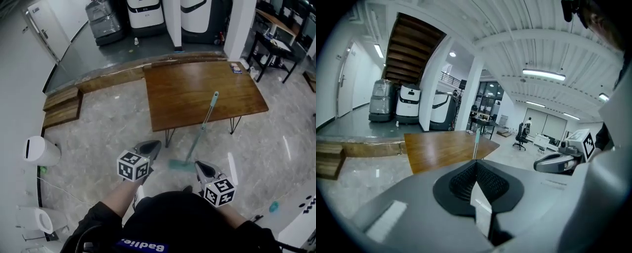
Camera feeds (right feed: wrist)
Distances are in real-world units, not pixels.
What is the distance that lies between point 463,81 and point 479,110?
5.058 metres

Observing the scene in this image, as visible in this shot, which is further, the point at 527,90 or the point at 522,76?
the point at 527,90

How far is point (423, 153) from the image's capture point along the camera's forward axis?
17.18 inches

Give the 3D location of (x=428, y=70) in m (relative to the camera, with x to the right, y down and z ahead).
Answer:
(-1.380, -1.608, 1.713)

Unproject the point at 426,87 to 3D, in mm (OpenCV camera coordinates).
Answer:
(-1252, -940, 1594)

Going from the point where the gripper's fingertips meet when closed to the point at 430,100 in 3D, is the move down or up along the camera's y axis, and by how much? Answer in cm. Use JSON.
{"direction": "up", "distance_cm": 52.9}

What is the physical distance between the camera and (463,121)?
1990 mm

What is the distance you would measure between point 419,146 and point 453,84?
327.30 inches

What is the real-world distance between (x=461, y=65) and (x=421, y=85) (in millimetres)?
6138

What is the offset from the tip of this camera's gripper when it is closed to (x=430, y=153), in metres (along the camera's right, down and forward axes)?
(-0.329, 0.161, 0.361)

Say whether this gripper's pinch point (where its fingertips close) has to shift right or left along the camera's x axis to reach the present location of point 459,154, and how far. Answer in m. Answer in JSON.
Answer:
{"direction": "left", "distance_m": 0.135}

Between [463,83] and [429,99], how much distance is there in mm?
1553

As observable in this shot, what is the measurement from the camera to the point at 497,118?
6352 millimetres

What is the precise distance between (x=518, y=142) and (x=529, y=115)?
248.5 centimetres

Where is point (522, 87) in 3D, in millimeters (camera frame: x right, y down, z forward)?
(2336, -1800, 3131)

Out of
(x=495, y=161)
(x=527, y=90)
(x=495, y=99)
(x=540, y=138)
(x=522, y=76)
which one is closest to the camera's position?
(x=495, y=161)

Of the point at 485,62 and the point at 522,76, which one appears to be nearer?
the point at 485,62

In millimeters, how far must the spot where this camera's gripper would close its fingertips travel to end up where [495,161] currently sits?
2035

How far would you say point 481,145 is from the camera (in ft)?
2.859

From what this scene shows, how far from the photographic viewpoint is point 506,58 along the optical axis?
5.646ft

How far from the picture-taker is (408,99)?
147.3 centimetres

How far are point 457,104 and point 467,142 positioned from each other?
1.682 m

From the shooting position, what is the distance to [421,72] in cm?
191.5

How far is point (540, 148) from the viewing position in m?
3.200

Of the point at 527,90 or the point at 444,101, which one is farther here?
the point at 527,90

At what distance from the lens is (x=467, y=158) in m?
0.554

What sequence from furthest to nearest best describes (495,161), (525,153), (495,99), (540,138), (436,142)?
(495,99) > (540,138) > (525,153) > (495,161) > (436,142)
